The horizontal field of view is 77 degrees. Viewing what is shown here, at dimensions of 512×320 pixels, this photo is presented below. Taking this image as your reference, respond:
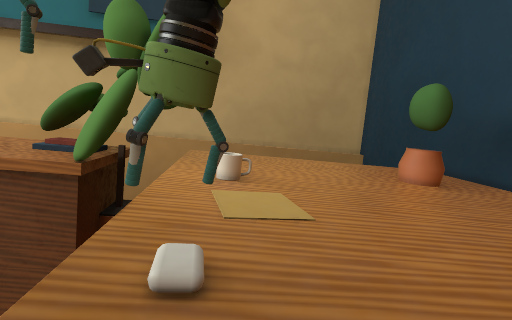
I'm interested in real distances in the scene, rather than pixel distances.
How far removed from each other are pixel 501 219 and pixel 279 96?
2380 millimetres

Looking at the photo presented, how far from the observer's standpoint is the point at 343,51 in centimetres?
313.6

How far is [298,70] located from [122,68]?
1871 millimetres

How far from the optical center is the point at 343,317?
0.361m

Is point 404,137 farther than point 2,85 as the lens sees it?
No

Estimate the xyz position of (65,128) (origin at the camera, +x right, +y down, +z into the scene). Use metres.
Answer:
(-1.701, -0.281, 2.880)

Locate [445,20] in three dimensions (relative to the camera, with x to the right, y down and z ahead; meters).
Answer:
(1.258, -0.926, 2.142)

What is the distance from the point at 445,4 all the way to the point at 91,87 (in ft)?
7.377

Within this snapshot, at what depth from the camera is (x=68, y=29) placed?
2721 millimetres

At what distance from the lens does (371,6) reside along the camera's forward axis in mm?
3111

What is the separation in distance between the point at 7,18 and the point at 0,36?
0.833 ft

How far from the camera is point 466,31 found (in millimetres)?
1942

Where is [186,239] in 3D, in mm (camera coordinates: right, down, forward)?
(-117, 134, 545)

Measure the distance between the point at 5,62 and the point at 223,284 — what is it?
3.422 metres

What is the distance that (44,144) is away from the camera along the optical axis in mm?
1549

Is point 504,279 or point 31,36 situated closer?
point 31,36

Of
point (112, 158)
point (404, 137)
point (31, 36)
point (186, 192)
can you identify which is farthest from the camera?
point (404, 137)

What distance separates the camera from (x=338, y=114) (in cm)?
320.7

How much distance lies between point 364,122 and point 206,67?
3.128m

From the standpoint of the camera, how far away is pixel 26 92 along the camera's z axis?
2.895 metres

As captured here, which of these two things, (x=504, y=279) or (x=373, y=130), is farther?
(x=373, y=130)

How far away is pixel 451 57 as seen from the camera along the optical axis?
205.4cm

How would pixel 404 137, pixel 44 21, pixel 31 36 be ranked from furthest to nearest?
1. pixel 44 21
2. pixel 404 137
3. pixel 31 36
